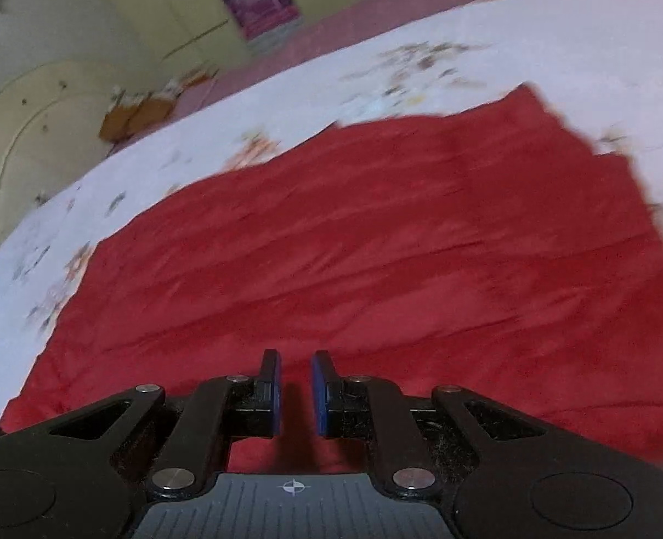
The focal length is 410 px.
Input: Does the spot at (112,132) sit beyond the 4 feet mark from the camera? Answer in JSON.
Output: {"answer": true}
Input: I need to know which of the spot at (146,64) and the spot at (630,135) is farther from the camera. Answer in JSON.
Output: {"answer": "spot at (146,64)"}
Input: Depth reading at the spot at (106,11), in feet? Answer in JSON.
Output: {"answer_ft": 5.8}
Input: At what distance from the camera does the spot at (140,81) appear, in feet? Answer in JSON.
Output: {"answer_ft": 6.5}
